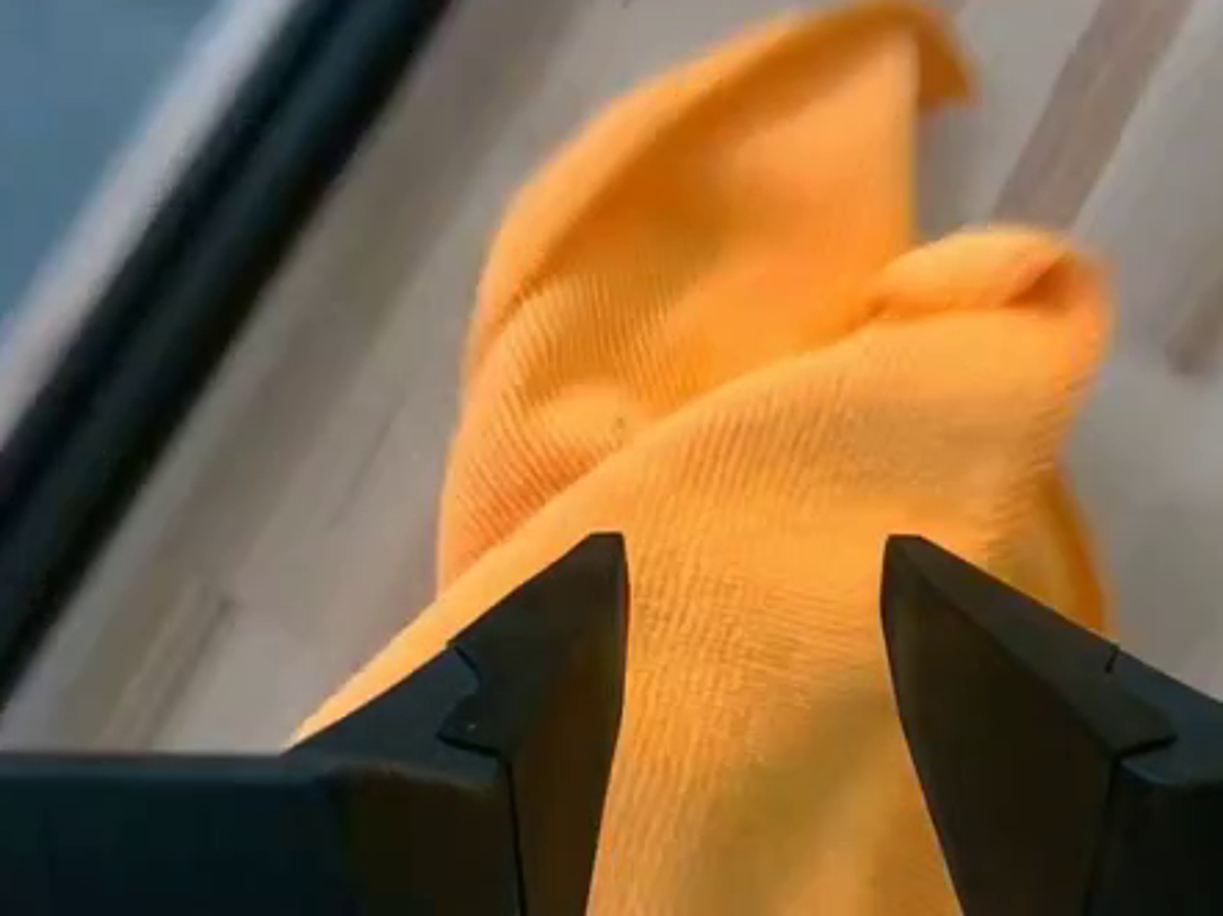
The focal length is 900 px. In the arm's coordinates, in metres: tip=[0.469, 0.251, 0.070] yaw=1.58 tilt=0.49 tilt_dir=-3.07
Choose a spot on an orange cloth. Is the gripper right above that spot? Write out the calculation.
Orange cloth: at (773, 388)
Going straight down, the gripper lands at: (757, 577)
Gap right in the picture ≈ 0.003 m
Gap up in the picture ≈ 0.029 m
Picture right, in the arm's axes = (cos(yaw), sin(yaw)) = (cos(1.58), sin(1.58)) = (-0.009, 1.000)
Picture up, in the arm's axes = (-sin(yaw), cos(yaw)) = (-1.000, -0.009)
Move = gap right × picture right + gap up × picture up = 0.003 × (-0.009, 1.000) + 0.029 × (-1.000, -0.009) = (-0.029, 0.003) m
New position = tip + move = (0.469, 0.251) + (-0.029, 0.003) = (0.440, 0.254) m
Length of the move = √((-0.029)² + 0.003²) = 0.029 m
Lined up (within 0.02 m)? 0.029 ≥ 0.02, so no
